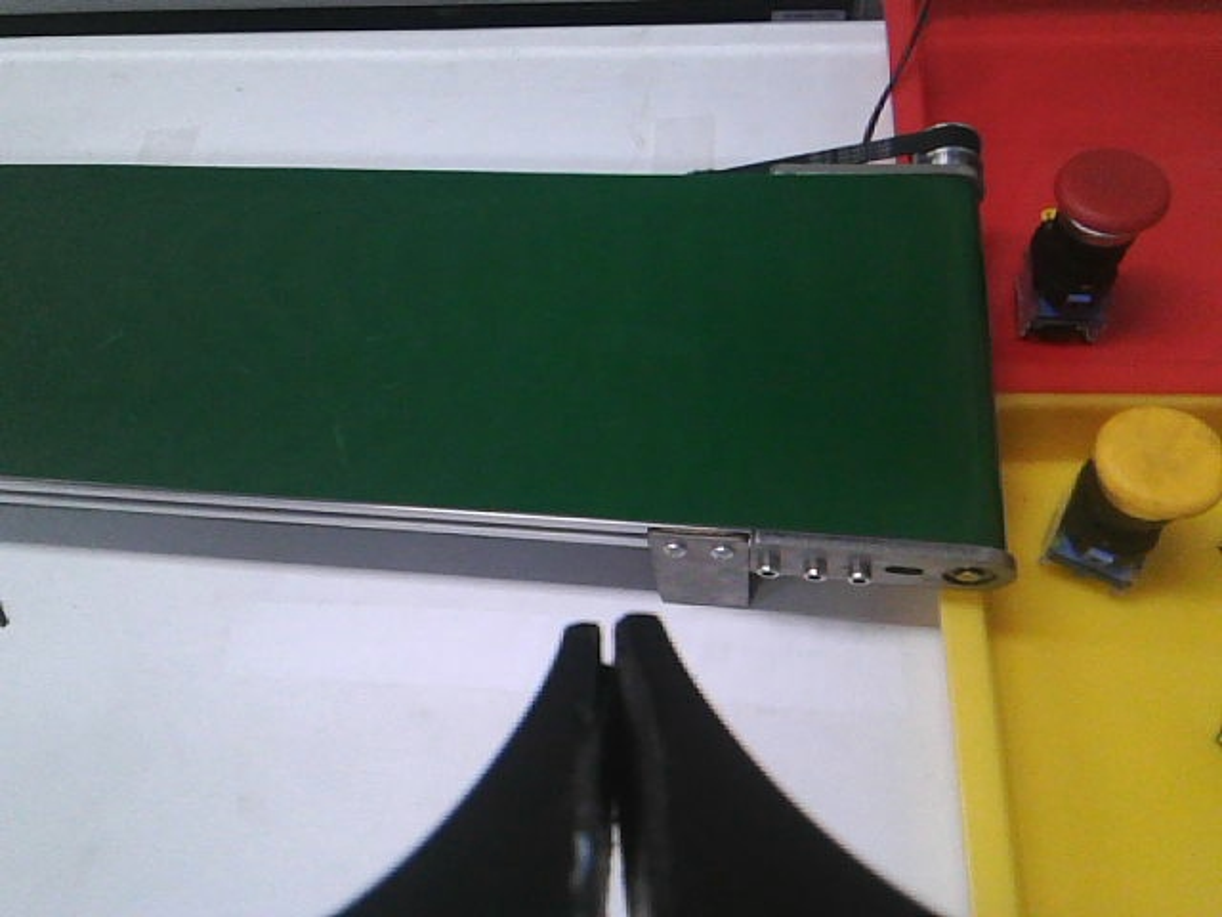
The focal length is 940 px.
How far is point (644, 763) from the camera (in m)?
0.081
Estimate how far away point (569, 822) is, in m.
0.072
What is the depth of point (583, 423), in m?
0.331
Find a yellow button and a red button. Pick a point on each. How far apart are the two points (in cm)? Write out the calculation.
Yellow button: pixel (1156, 453), depth ≈ 29.2 cm
Red button: pixel (1114, 191), depth ≈ 33.6 cm
Gap across the image ≈ 9.2 cm
Depth gap = 33.6 − 29.2 = 4.4 cm
Distance = √(gap across the image² + depth gap²) = √(9.2² + 4.4²) = 10.2 cm
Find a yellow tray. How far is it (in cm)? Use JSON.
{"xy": [1083, 686], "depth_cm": 33.6}
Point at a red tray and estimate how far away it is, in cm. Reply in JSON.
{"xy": [1054, 81], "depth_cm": 46.6}
